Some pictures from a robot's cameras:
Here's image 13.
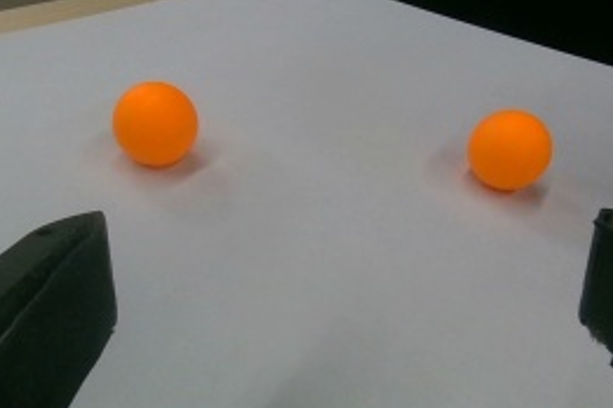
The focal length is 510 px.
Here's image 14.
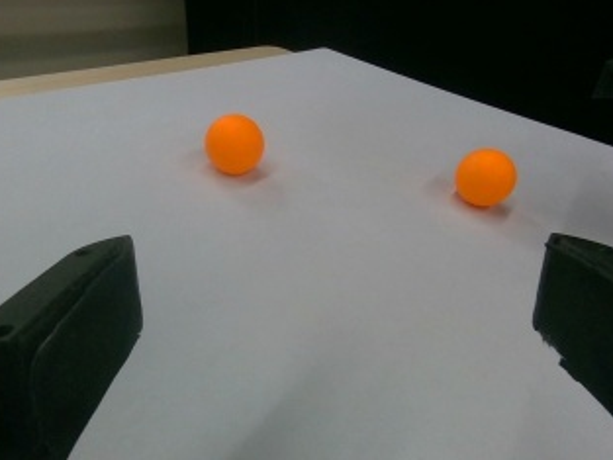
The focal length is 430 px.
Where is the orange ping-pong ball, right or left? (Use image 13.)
right
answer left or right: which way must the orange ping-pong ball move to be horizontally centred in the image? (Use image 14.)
left
